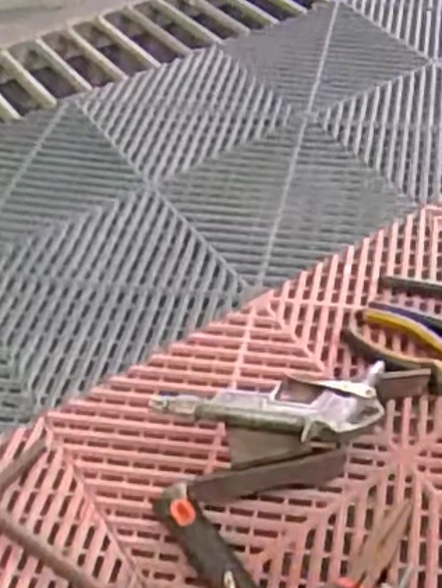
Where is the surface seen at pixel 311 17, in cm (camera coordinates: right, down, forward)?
(12.6, -39.0, 114.2)

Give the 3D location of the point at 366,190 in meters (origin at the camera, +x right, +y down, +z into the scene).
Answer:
(0.151, -0.108, 0.857)

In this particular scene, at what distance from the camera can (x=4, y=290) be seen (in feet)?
2.653

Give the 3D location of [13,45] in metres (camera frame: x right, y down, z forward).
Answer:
(-0.296, -0.358, 1.215)

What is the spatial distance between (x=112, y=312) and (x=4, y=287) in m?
0.107

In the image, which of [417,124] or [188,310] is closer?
[188,310]

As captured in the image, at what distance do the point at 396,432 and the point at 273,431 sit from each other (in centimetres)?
11.2

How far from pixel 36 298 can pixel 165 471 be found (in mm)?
230

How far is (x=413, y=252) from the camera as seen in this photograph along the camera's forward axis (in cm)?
78.5

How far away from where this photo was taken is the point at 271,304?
0.758m

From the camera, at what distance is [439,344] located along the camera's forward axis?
69.0cm

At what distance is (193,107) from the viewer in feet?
3.270

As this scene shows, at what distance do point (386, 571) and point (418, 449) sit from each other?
10.3cm

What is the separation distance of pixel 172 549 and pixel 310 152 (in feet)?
1.518

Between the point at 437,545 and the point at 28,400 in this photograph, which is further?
the point at 28,400

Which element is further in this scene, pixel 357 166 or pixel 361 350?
pixel 357 166

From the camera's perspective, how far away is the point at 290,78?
1017 millimetres

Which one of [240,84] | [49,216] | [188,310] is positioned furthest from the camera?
[240,84]

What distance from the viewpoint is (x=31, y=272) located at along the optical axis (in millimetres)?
820

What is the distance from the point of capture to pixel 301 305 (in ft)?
2.474

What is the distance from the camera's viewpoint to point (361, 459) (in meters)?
0.643

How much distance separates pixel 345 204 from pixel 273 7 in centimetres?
48.3

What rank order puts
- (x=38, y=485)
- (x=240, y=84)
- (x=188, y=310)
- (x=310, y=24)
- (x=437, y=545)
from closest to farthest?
(x=437, y=545) < (x=38, y=485) < (x=188, y=310) < (x=240, y=84) < (x=310, y=24)
